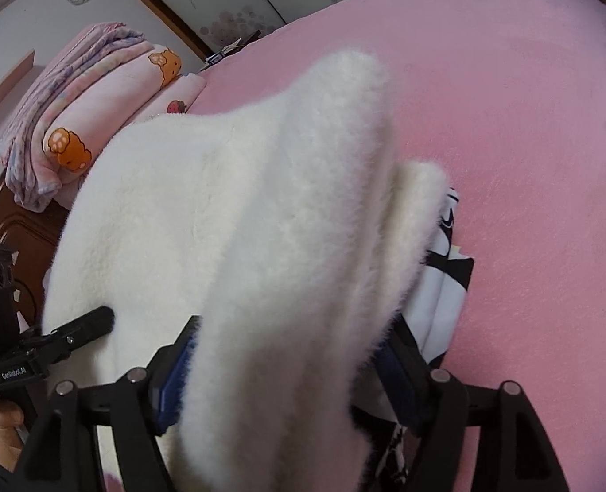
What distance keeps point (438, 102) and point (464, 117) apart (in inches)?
1.70

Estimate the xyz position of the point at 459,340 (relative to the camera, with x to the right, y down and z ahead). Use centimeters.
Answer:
(10.0, 6.0, 14.5)

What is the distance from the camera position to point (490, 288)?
152 mm

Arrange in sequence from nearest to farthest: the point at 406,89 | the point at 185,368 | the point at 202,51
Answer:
the point at 185,368 → the point at 406,89 → the point at 202,51

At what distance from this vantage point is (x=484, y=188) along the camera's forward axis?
0.626ft

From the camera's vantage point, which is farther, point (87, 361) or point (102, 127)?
point (102, 127)

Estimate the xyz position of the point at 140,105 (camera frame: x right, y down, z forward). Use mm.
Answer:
(-508, -451, 665)

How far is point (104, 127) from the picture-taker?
1.825 ft

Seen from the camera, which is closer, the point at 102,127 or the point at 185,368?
the point at 185,368

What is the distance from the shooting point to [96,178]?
192 millimetres

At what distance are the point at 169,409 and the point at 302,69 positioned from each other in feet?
2.00

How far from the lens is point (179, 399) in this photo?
0.236 ft

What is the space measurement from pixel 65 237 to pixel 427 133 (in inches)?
14.52

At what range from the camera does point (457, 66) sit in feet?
0.89

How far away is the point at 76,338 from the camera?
144 millimetres

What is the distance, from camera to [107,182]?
18.7 centimetres

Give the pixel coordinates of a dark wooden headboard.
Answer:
(17, 227)

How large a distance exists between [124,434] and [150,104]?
3.083 feet
